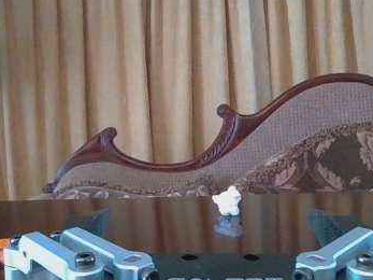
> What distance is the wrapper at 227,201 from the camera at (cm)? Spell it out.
Sixty-three centimetres.
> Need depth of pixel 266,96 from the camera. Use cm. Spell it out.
Two hundred forty-two centimetres.
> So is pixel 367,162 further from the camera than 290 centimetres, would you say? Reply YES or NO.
NO.
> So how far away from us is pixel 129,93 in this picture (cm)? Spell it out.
Two hundred fifty-five centimetres.
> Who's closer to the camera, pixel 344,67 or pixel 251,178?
Pixel 251,178.
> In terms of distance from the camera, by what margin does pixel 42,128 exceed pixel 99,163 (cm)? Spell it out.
Sixty-five centimetres.
